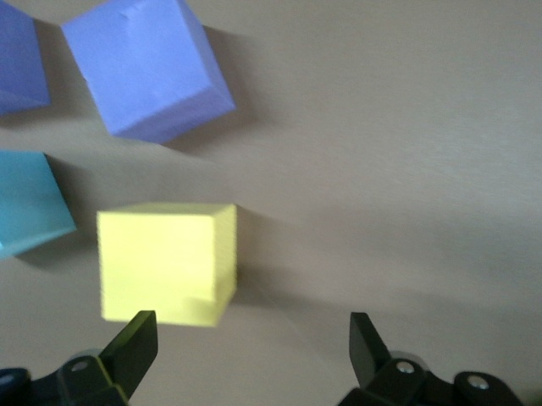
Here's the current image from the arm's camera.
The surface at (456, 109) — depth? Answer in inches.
Roughly 8.1 in from the viewpoint.

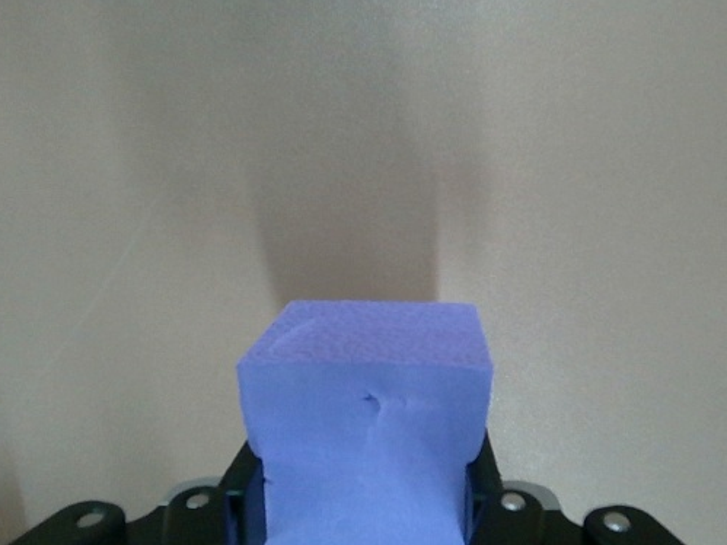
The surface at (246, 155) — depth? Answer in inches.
Roughly 9.1 in from the viewpoint.

